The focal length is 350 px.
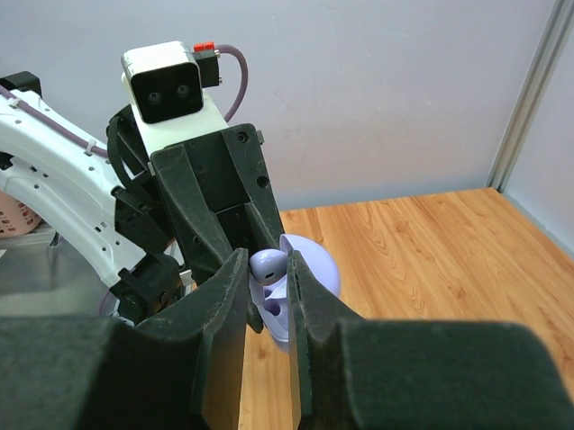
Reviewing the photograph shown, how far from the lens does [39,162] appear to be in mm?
371

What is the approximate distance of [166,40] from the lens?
0.591 meters

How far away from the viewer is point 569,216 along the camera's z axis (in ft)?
2.265

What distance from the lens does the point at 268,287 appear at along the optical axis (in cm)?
16.3

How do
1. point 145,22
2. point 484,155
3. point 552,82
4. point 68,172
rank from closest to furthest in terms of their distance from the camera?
1. point 68,172
2. point 145,22
3. point 552,82
4. point 484,155

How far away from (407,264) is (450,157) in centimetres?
31.8

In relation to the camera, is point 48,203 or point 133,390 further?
point 48,203

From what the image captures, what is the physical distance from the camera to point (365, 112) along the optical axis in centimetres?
72.2

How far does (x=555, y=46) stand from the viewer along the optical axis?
668 mm

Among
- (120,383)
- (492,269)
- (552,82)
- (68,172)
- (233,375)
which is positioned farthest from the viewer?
(552,82)

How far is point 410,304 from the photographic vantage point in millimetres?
588

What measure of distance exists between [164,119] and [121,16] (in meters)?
0.460

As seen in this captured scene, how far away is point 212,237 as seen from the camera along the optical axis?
0.651ft

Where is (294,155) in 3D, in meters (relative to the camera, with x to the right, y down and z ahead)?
(0.016, -0.130, 0.759)

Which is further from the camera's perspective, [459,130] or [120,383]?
[459,130]

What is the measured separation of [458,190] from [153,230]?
779 mm

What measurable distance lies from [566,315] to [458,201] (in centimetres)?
31.8

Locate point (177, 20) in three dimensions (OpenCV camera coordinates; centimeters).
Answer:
(-18.2, -32.6, 57.6)

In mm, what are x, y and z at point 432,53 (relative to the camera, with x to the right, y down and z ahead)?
(278, -311, 667)

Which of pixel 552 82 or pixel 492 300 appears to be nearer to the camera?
pixel 492 300

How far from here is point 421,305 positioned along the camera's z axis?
0.587 metres

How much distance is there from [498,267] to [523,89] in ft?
1.277

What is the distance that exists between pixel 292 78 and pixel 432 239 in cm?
42.3
